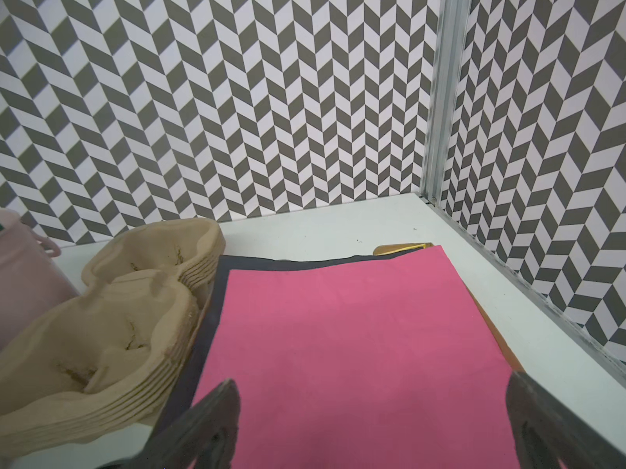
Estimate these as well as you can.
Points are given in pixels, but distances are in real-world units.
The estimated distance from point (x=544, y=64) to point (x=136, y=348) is 0.50 metres.
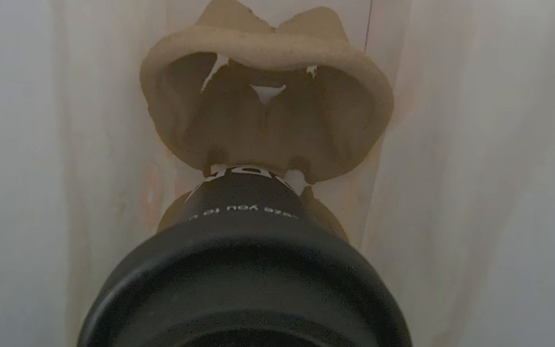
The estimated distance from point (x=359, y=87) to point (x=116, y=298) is 0.10 metres.
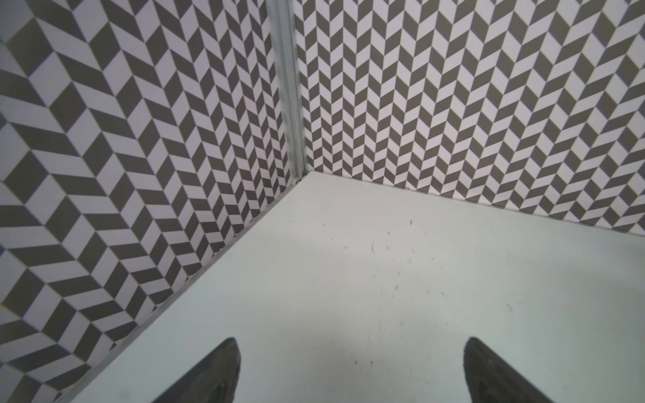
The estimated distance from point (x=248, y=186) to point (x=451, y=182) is 0.40 metres.
